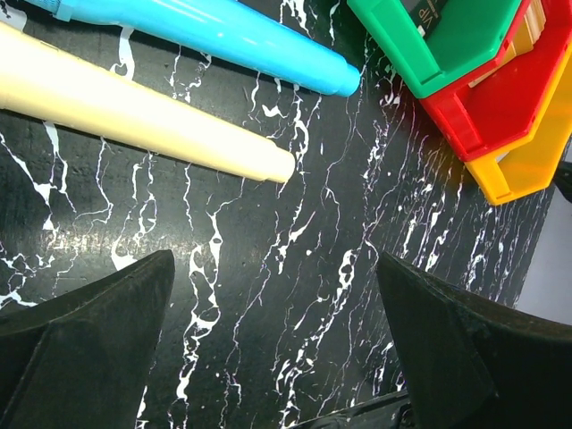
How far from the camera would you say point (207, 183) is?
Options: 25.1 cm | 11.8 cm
25.1 cm
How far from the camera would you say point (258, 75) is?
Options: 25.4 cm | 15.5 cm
25.4 cm
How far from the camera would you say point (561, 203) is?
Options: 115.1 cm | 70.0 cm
70.0 cm
